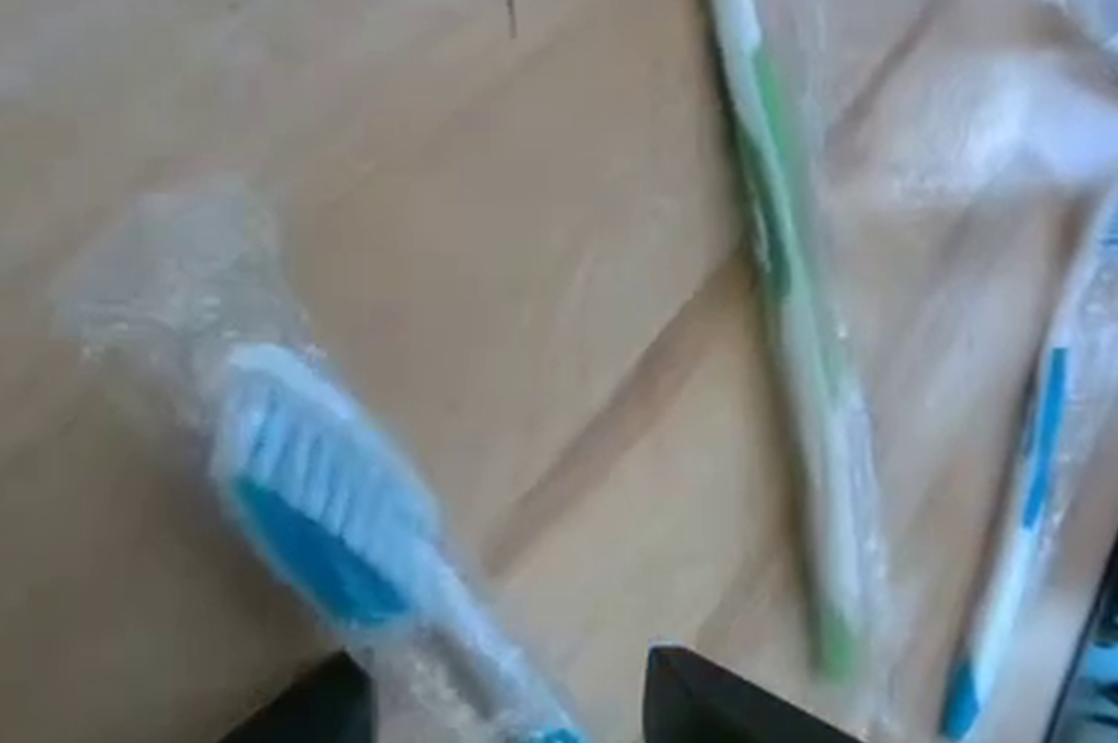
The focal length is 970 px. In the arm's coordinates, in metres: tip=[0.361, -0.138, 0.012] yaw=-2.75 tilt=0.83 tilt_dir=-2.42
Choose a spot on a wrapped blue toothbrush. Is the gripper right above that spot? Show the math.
Wrapped blue toothbrush: pixel (411, 610)
Going straight down, the gripper lands at: (465, 668)
Offset right in the image ≈ -0.010 m
Offset up in the image ≈ 0.008 m
Image right, in the arm's axes = (cos(yaw), sin(yaw)) = (cos(-2.75), sin(-2.75)) = (-0.924, -0.382)
Image up, in the arm's axes = (-sin(yaw), cos(yaw)) = (0.382, -0.924)
Move = offset right × image right + offset up × image up = -0.010 × (-0.924, -0.382) + 0.008 × (0.382, -0.924) = (0.012, -0.004) m
Target = tip + move = (0.361, -0.138) + (0.012, -0.004) = (0.373, -0.142) m
Distance to move = √(0.012² + (-0.004)²) = 0.013 m
Lined up (within 0.02 m)? 0.013 < 0.02, so yes
